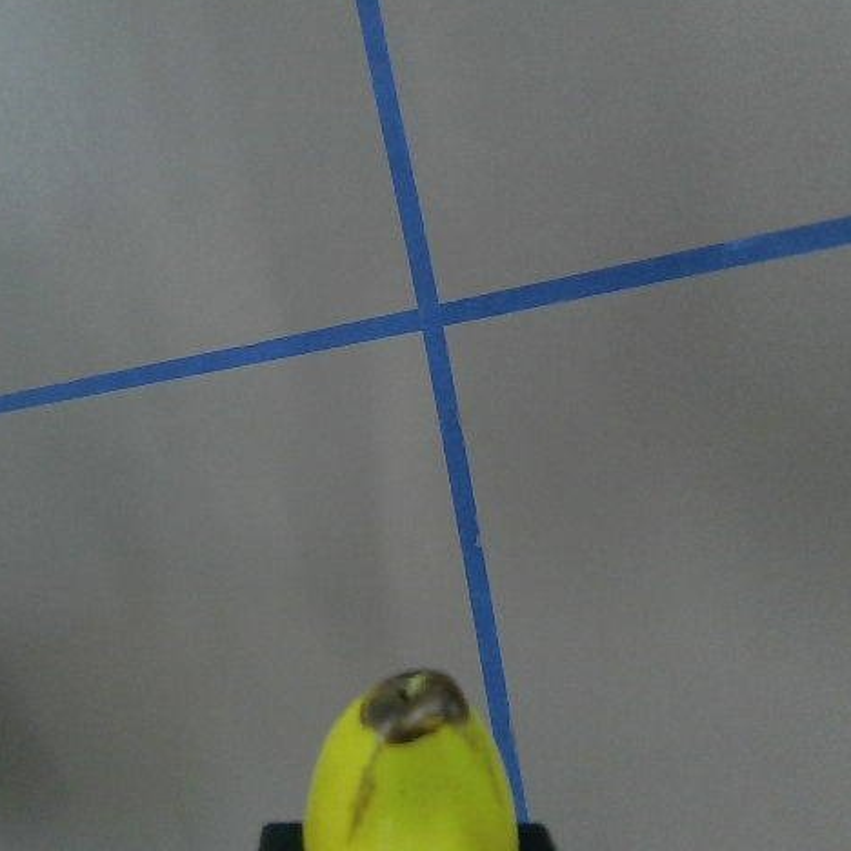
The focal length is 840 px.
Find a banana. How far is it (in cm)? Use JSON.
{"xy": [410, 777], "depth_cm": 12.3}
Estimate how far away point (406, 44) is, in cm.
36.2
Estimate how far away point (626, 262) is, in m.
0.337
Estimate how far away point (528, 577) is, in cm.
37.2
